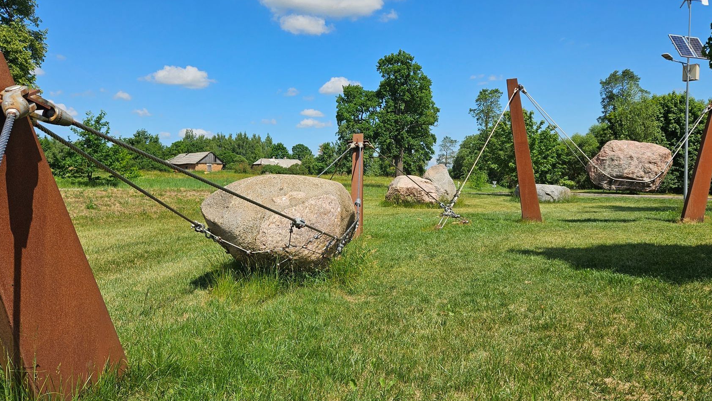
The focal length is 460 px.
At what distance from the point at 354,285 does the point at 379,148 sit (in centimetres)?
3817

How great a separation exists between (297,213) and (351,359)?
2346 mm

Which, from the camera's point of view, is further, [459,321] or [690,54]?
[690,54]

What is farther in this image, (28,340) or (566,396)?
(566,396)

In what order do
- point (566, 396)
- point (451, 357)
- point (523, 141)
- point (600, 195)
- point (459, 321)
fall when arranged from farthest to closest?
point (600, 195), point (523, 141), point (459, 321), point (451, 357), point (566, 396)

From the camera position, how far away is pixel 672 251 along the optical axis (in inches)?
297

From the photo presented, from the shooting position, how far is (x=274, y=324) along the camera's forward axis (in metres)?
4.43

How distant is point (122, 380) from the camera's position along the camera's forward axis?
2.93 meters

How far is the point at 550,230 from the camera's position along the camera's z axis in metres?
10.5

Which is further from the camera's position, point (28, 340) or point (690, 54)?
point (690, 54)

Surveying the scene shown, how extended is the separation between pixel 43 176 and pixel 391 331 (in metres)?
2.99

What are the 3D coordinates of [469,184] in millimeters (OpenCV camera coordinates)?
(9586, -1394, 38339)

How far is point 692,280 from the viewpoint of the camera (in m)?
5.46

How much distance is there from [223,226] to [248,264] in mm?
650

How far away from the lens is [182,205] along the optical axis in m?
19.4

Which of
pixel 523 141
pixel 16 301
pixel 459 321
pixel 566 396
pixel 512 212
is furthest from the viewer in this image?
pixel 512 212

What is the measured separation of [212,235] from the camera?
5.15 meters

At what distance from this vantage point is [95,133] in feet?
9.40

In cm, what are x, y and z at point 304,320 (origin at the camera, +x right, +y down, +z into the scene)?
(-50, 118, 453)

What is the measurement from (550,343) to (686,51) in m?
19.1

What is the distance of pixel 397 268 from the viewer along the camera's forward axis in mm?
7034

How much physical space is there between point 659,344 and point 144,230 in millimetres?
13165

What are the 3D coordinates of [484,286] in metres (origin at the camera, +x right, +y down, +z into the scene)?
(1.64, 1.09, 5.76)
